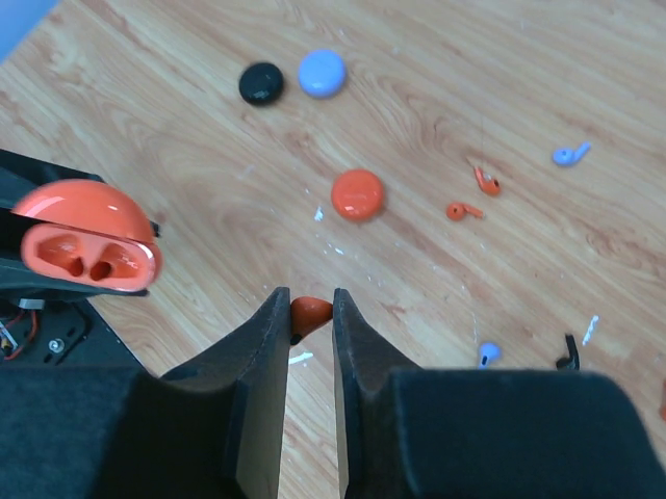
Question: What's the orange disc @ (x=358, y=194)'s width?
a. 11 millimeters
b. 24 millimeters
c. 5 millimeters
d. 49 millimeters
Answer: d

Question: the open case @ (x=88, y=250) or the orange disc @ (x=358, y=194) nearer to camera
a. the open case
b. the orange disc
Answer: a

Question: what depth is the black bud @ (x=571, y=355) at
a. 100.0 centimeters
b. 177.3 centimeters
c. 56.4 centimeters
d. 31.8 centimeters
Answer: d

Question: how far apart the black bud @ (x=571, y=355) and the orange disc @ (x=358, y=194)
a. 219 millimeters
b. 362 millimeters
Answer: a

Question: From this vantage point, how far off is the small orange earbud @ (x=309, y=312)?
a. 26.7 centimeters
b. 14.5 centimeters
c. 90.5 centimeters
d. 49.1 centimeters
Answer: b

